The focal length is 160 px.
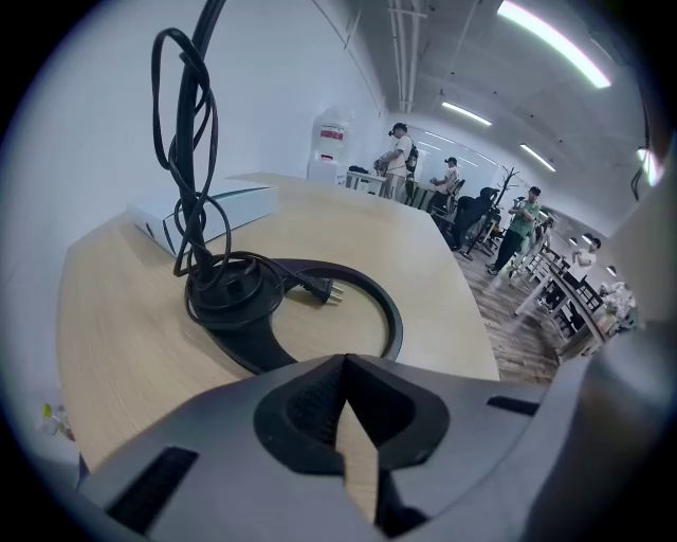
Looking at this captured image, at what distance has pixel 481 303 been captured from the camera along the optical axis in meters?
1.501

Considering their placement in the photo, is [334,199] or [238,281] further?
[334,199]

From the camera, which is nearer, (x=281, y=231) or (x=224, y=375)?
(x=224, y=375)

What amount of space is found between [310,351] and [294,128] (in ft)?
4.665

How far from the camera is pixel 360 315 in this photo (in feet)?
0.540

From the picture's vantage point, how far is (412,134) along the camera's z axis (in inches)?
121.92

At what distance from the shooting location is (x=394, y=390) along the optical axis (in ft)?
0.215

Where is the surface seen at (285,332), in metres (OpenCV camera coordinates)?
(-0.051, 0.054, 0.134)

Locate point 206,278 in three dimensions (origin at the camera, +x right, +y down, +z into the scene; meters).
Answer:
(-0.126, 0.006, 0.122)

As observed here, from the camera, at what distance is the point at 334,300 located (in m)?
0.174

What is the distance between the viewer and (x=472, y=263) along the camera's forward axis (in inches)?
94.03

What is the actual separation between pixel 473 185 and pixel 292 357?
17.707 ft

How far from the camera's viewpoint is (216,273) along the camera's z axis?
0.436ft

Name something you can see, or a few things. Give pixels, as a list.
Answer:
- black cord (190, 159)

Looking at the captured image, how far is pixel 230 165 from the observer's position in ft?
2.081

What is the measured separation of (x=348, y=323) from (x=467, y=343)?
15.1cm

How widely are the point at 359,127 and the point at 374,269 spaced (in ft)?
9.148

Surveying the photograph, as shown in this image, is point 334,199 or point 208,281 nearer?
point 208,281
